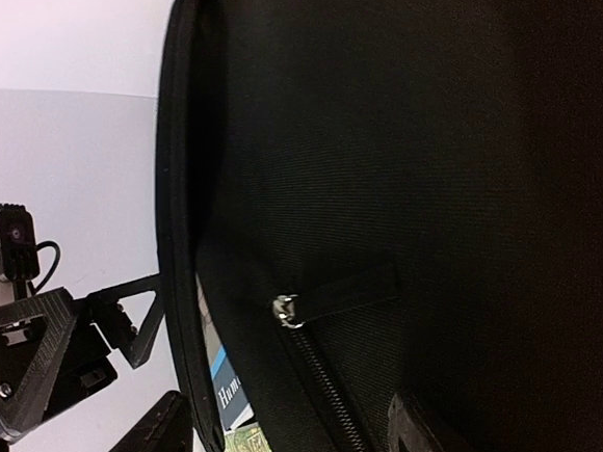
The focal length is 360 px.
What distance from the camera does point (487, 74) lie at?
0.09m

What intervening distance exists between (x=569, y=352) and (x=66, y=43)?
2.098 feet

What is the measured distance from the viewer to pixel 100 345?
0.729 ft

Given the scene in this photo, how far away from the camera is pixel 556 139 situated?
0.07 m

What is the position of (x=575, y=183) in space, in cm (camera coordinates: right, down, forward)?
(6.6, -1.0, 6.9)

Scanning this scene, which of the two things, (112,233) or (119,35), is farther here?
(112,233)

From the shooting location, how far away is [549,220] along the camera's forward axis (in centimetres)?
7.4

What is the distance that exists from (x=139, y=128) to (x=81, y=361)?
0.56m

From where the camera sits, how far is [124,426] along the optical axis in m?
0.54

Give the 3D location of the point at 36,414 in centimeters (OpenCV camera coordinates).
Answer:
(-12.6, 9.0, 12.2)

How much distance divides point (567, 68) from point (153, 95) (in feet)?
2.40

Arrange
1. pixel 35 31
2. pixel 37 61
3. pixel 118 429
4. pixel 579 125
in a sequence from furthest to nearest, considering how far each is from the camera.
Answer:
pixel 118 429
pixel 37 61
pixel 35 31
pixel 579 125

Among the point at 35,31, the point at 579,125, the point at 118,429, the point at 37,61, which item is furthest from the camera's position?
the point at 118,429

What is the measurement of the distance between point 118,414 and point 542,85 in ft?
2.36

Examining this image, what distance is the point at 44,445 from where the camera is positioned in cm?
43.6

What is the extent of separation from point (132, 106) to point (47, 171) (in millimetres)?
216

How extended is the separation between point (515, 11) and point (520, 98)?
2.6 cm

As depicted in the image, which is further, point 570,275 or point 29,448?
point 29,448

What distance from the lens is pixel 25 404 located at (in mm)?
118

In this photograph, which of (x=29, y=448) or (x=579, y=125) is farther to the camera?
(x=29, y=448)

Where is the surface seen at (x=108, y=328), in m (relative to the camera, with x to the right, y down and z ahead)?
(-0.143, 0.077, 0.233)

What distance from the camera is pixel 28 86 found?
50.0 centimetres

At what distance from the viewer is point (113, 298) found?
0.23 meters
